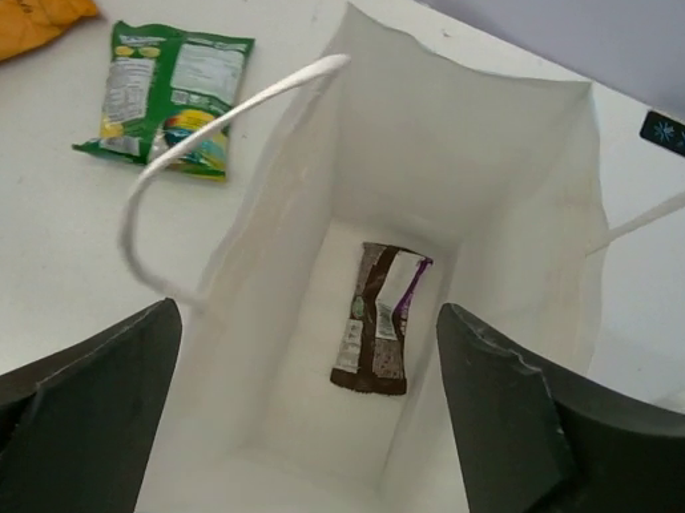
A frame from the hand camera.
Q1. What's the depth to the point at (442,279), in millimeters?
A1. about 441 mm

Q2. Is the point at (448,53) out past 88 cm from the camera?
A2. no

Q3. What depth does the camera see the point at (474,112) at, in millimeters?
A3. about 251 mm

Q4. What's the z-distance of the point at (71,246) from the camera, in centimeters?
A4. about 45.6 cm

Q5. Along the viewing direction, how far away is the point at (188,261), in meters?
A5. about 0.456 m

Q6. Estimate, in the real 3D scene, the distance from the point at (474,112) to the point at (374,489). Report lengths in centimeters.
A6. about 30.0 cm

